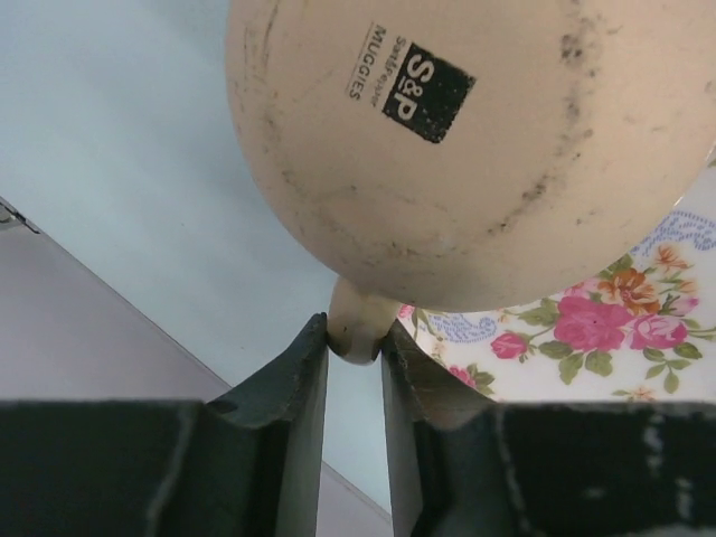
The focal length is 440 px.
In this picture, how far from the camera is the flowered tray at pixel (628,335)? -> about 0.157 metres
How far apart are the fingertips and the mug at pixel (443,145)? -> about 0.086 metres
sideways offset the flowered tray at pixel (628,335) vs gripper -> right by 0.098 metres
